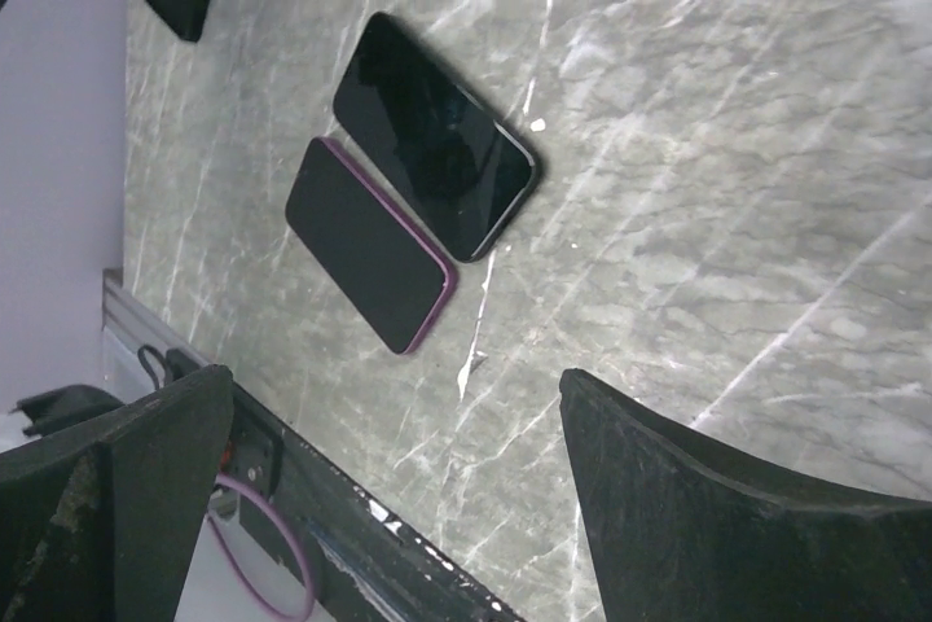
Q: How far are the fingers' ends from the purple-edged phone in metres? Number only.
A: 0.203
